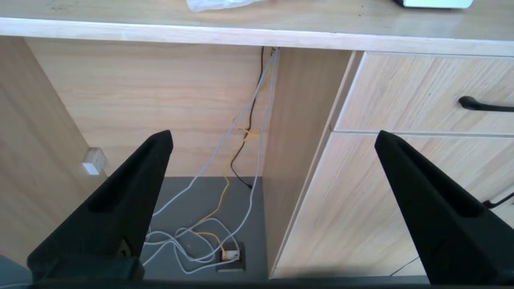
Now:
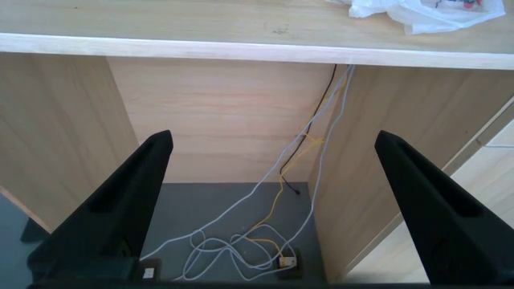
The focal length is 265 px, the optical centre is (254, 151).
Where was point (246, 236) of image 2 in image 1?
[192, 229]
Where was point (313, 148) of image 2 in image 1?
[259, 142]
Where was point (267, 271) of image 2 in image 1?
[209, 264]
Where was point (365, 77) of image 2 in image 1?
[283, 67]
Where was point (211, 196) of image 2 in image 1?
[163, 189]
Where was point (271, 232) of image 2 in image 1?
[217, 225]
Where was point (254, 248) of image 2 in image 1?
[198, 241]
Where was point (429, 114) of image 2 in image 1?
[308, 101]
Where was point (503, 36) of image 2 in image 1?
[303, 13]
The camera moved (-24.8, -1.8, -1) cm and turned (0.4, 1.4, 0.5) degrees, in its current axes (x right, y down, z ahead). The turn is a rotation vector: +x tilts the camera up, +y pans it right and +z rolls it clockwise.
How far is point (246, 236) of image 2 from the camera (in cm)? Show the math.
In image 1: (192, 229)
Lens distortion: small
Corrected for the turn = (192, 229) rotated by (-0.4, -1.4, -0.5) degrees = (186, 232)
Shift in x = 186 - 246 = -60 px
Pixels from centre = 186 - 254 = -68 px
Depth = (focal length × move right - pixels from centre × move ahead) / shift = (265 × (-24.8) - (-68) × (-1)) / (-60) = (-6572 - 68) / (-60) = -6640 / (-60) = 110.7 cm
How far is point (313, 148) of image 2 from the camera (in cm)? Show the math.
In image 1: (259, 142)
Lens distortion: small
Corrected for the turn = (259, 142) rotated by (-0.4, -1.4, -0.5) degrees = (252, 144)
Shift in x = 252 - 313 = -61 px
Pixels from centre = 252 - 254 = -2 px
Depth = (focal length × move right - pixels from centre × move ahead) / shift = (265 × (-24.8) - (-2) × (-1)) / (-61) = (-6572 - 2) / (-61) = -6574 / (-61) = 107.8 cm
